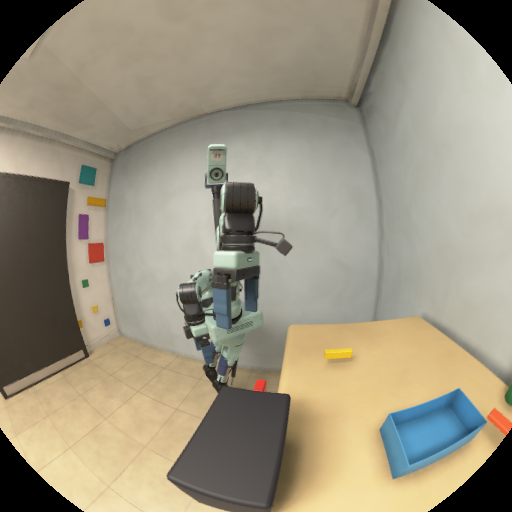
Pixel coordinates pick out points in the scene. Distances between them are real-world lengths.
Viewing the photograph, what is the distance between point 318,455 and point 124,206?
263.5 cm

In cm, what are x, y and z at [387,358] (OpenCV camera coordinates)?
(45.3, 35.3, 45.9)

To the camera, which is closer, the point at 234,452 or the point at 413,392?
the point at 234,452

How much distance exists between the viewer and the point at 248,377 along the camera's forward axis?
5.006 feet

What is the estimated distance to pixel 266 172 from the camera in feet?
4.833

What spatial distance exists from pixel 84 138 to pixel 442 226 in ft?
10.987

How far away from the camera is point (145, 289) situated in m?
1.871

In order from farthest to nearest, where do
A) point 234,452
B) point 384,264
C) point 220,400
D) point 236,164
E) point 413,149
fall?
point 236,164, point 384,264, point 413,149, point 220,400, point 234,452

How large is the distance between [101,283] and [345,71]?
3553 millimetres

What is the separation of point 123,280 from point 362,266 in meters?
2.667

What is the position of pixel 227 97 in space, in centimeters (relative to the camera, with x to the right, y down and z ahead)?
(-27.3, -151.6, 130.8)

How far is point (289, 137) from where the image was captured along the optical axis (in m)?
1.398

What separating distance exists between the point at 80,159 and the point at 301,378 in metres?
2.994

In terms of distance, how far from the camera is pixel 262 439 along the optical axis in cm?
15.2

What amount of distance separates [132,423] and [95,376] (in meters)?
0.824

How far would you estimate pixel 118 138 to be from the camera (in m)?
1.559

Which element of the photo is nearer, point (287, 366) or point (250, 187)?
point (250, 187)

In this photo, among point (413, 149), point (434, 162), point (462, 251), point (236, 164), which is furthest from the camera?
point (236, 164)

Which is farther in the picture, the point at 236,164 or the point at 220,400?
the point at 236,164

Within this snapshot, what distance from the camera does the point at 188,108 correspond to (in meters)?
1.392

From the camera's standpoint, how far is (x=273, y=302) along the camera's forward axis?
1.554 meters

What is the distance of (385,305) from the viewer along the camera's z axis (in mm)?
1194

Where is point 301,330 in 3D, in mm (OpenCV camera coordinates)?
(206, 336, 776)
